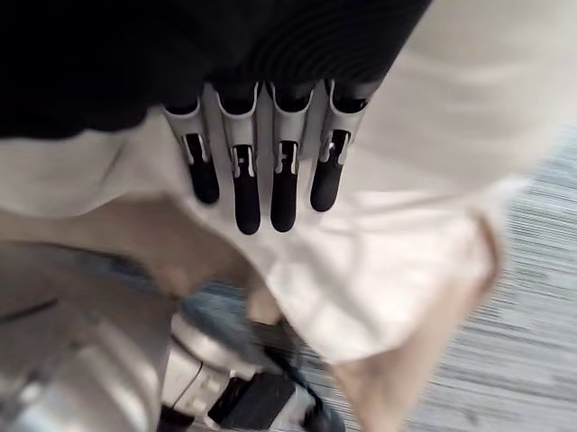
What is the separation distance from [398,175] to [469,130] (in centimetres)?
4.0

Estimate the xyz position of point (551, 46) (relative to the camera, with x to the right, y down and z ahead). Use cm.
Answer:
(13.0, -9.0, 13.3)

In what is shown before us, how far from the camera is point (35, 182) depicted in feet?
0.397

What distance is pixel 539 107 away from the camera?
0.149 metres

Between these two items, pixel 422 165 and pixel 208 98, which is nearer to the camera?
pixel 208 98

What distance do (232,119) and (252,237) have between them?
7.6 cm

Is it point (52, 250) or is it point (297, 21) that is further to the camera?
point (52, 250)

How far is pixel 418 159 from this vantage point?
156mm

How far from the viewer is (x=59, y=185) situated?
0.125m

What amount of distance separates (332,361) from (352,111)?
0.164 meters

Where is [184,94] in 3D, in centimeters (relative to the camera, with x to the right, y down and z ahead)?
(-2.0, -2.9, 5.8)

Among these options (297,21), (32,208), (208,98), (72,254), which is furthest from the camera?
(72,254)

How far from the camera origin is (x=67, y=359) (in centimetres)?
12.2

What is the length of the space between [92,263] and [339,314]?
17.1cm

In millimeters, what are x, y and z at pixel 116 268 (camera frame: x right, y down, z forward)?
(-119, 26, 204)

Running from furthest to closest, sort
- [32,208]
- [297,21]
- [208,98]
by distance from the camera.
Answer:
1. [32,208]
2. [208,98]
3. [297,21]

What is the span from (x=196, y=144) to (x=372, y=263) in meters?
0.116

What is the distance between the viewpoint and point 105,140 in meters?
0.117

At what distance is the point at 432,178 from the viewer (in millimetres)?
162

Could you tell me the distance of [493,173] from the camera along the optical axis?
16.0 centimetres

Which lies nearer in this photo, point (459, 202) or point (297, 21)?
point (297, 21)

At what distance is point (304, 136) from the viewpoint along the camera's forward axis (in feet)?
0.344

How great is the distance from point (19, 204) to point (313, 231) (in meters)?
0.146
